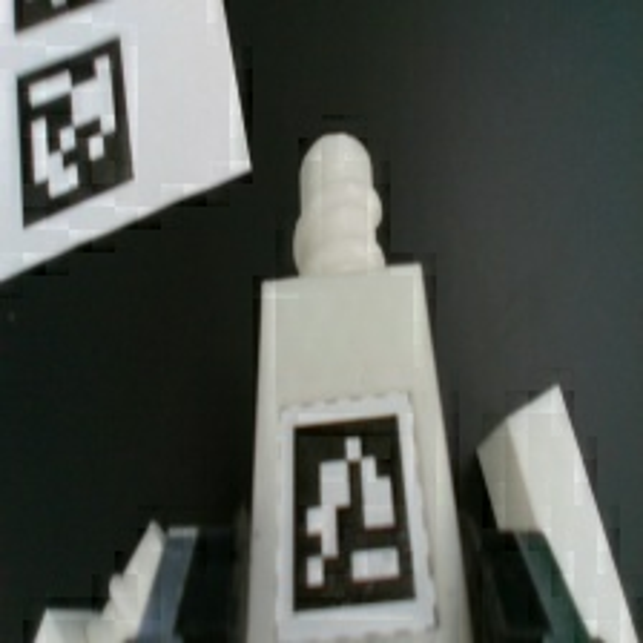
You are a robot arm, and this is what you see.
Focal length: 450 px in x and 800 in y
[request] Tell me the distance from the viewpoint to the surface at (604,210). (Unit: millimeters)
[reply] approx. 204 mm
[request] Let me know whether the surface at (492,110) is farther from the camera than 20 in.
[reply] no
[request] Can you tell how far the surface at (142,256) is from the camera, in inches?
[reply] approx. 7.7 in
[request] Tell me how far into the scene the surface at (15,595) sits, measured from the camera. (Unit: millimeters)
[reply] approx. 167 mm
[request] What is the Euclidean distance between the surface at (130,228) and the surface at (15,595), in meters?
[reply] approx. 0.090 m
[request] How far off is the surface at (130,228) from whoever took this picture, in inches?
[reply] approx. 7.8 in
